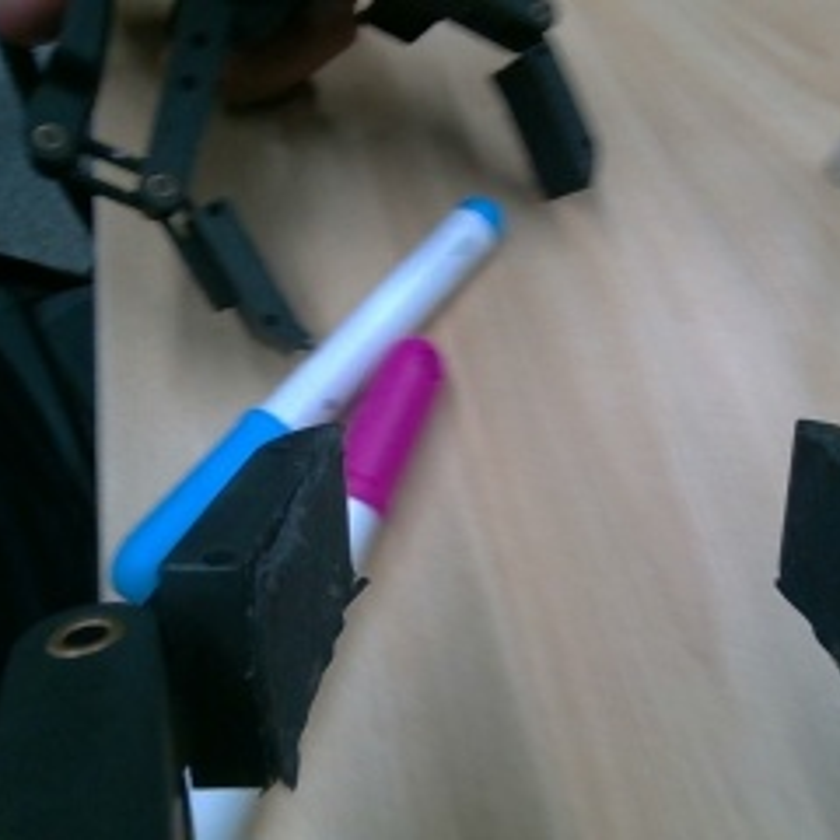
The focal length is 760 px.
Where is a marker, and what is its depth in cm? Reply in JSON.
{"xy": [309, 397], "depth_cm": 17.4}
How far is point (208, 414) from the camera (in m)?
0.188
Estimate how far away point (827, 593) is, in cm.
9.0
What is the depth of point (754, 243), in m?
0.225
